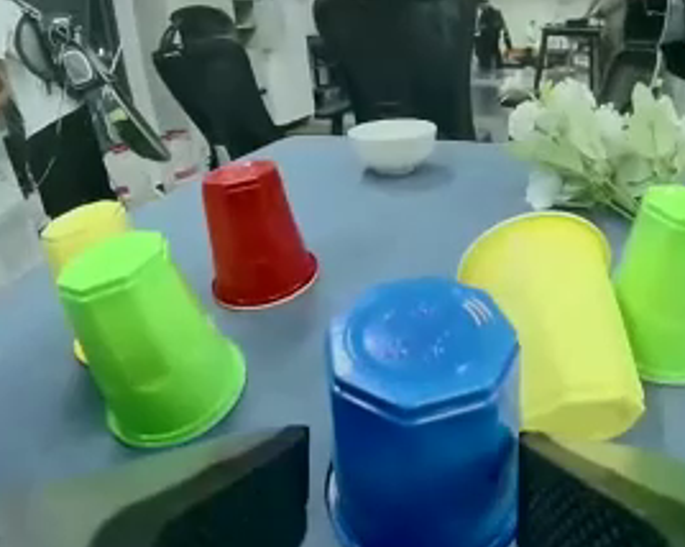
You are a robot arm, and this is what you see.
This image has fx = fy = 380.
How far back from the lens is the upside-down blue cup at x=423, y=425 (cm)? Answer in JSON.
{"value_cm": 7.8}
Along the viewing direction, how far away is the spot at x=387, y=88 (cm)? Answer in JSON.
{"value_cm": 105.4}
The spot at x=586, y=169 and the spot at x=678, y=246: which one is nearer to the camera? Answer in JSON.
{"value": "spot at x=678, y=246"}
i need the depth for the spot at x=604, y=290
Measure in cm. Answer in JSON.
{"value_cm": 13.0}
